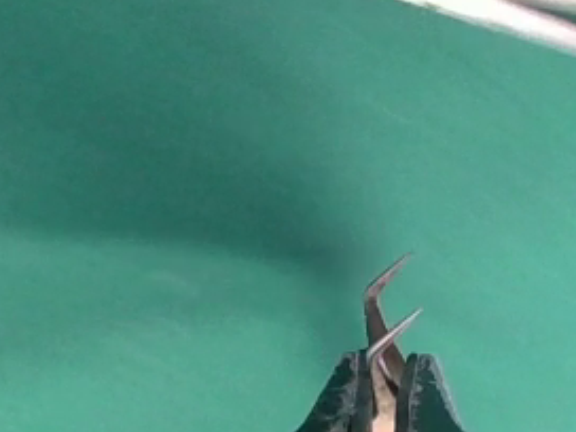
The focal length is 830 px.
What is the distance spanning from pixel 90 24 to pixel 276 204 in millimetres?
46

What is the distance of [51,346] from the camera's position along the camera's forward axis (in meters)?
0.16

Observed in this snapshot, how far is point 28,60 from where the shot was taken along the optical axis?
0.12 meters

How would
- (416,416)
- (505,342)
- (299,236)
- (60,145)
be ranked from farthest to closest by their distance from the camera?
(505,342), (299,236), (60,145), (416,416)

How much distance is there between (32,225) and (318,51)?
53 millimetres

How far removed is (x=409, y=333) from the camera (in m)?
0.19

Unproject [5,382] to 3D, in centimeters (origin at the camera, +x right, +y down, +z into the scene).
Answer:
(-5.2, 3.1, 16.5)

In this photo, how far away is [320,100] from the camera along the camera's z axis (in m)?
0.13

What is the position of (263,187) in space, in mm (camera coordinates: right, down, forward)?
(-4, -5, 145)

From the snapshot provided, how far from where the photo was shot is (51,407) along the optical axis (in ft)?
0.57

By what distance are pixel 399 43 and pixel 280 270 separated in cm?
5.2

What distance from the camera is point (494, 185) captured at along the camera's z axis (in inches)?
6.22

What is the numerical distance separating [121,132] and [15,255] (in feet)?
0.10

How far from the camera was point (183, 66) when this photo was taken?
0.12m

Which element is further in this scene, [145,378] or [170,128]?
[145,378]

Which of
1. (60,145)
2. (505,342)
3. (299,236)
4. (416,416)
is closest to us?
(416,416)

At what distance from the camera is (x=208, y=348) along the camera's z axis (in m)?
0.17

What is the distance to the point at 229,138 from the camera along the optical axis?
136 mm

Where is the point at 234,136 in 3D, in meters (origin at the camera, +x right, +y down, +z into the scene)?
(-0.008, -0.013, 0.135)

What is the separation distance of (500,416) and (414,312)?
0.07 m

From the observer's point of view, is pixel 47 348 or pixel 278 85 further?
pixel 47 348

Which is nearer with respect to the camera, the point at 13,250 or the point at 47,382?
the point at 13,250
